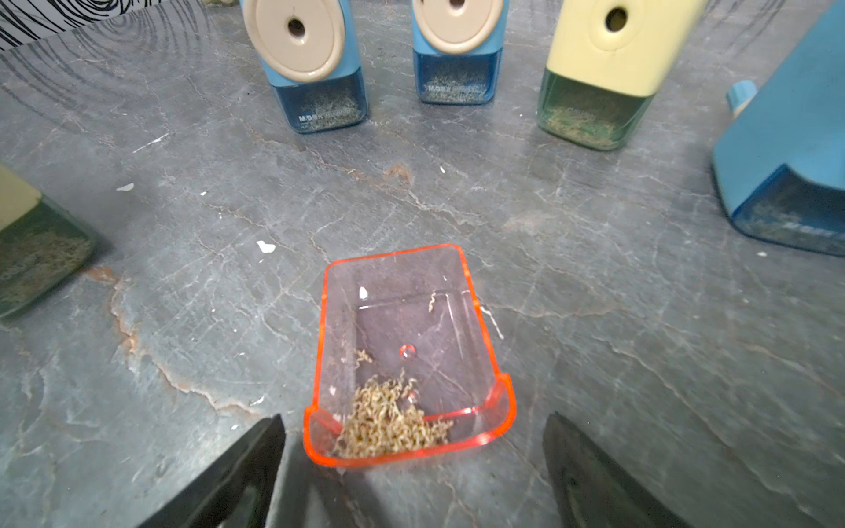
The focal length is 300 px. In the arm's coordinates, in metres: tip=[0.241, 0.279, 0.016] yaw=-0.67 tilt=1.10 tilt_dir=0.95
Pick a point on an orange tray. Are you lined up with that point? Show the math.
Orange tray: at (407, 320)
Where the gripper would land if lowered straight down: (417, 434)
Gap right in the image ~ -0.005 m
Gap up in the image ~ 0.040 m
Image right, in the arm's axes = (cos(yaw), sin(yaw)) = (cos(-0.67), sin(-0.67)) = (0.784, -0.621)
Image up, in the arm's axes = (-sin(yaw), cos(yaw)) = (0.621, 0.784)
Move = gap right * image right + gap up * image up = -0.005 * (0.784, -0.621) + 0.040 * (0.621, 0.784) = (0.021, 0.034) m
New position = tip + move = (0.241, 0.279) + (0.021, 0.034) = (0.262, 0.313) m
Distance to move = sqrt(0.021**2 + 0.034**2) = 0.040 m
Lined up (within 0.02 m)? 0.040 >= 0.02, so no
